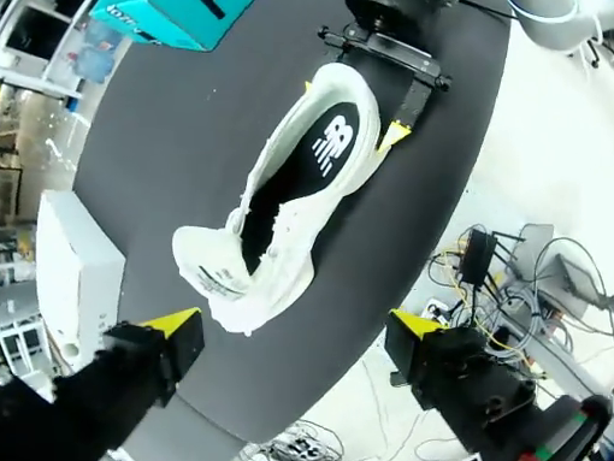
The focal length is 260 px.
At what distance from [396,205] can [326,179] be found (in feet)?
0.287

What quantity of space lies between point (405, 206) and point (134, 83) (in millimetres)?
530

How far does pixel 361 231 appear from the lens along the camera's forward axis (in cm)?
27.8

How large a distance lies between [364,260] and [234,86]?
28.8cm

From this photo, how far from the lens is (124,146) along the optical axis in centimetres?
36.2

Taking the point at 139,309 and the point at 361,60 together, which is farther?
the point at 139,309

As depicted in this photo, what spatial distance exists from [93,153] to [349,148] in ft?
1.780

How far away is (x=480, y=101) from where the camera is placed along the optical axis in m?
0.233

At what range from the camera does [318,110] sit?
223 mm

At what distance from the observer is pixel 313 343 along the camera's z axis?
299 mm

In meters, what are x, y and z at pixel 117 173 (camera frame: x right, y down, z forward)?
(-0.352, -0.105, 0.368)

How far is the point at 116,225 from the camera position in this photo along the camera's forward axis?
0.375m

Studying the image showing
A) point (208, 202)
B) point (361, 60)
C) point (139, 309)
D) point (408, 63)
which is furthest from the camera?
point (139, 309)

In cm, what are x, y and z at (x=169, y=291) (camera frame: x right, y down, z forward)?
(-21.5, 9.8, 34.9)

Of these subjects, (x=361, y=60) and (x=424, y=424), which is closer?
(x=361, y=60)

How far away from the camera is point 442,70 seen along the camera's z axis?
0.791 ft

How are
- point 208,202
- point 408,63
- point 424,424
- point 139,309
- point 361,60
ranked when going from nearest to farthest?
point 408,63 → point 361,60 → point 208,202 → point 139,309 → point 424,424

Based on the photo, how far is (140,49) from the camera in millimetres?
352

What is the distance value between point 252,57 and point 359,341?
1.336 ft

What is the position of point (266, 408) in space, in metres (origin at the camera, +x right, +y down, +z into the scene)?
(-0.058, 0.281, 0.324)

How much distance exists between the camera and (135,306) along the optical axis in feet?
1.232

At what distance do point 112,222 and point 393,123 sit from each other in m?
0.485

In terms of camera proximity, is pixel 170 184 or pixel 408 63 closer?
pixel 408 63
